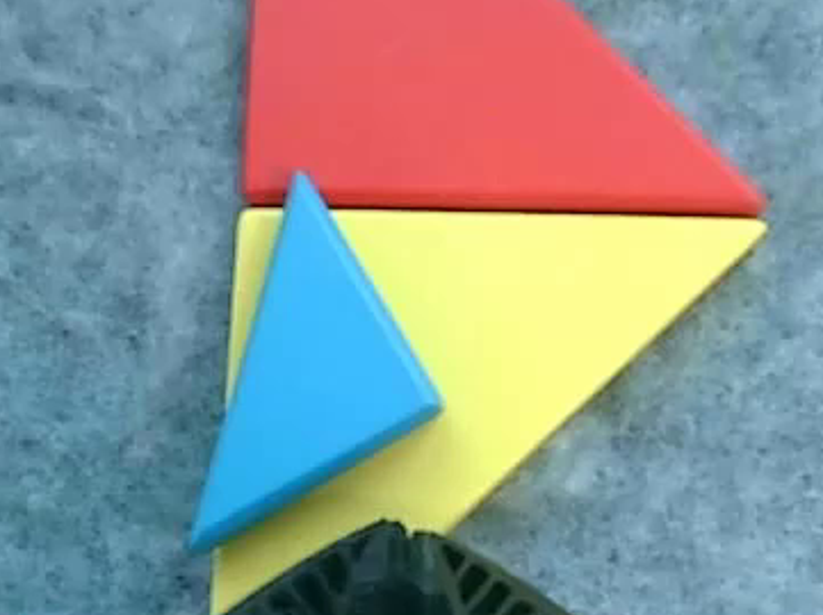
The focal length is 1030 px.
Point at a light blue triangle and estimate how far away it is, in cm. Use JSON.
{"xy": [333, 386], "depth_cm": 11.8}
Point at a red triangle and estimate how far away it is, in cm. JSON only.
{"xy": [425, 74], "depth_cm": 13.3}
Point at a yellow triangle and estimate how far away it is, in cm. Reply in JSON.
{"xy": [520, 310], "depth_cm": 12.7}
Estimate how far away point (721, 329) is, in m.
0.136
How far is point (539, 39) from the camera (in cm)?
13.3
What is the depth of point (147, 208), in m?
0.141
